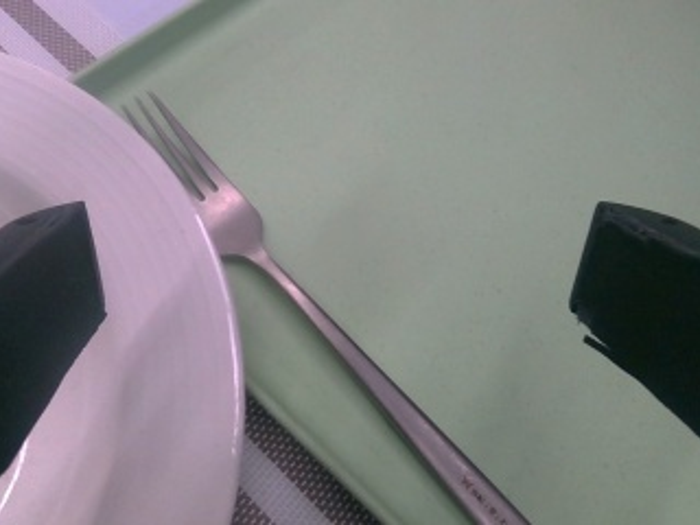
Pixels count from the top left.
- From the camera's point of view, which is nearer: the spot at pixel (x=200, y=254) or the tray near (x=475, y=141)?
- the spot at pixel (x=200, y=254)
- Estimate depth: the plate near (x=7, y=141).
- about 12.8 centimeters
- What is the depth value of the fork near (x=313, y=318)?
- about 15.6 centimeters
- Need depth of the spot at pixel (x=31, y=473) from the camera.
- about 11.9 centimeters
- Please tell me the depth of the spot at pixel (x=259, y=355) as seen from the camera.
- about 14.8 centimeters
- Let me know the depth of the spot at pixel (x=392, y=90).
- about 19.5 centimeters
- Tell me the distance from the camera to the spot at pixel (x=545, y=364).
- about 16.8 centimeters
